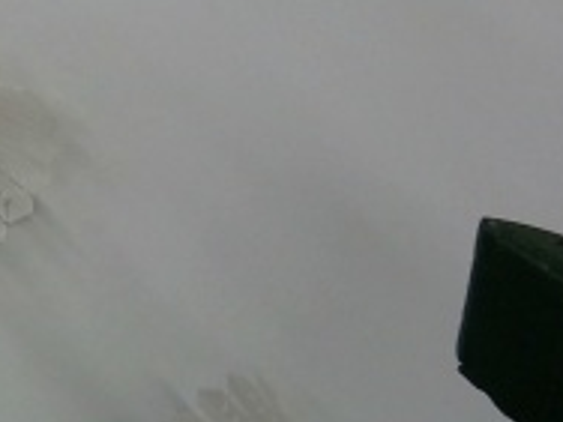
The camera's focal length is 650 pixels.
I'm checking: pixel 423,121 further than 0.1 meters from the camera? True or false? True.
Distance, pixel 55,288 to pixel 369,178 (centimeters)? It's about 12.5 centimeters.
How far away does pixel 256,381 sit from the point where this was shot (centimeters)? 19.9 centimeters from the camera.
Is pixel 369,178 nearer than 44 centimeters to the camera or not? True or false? True.
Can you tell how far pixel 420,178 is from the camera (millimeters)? Estimated at 264 millimeters.
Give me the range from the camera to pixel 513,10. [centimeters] Roughly 33.8 centimeters.
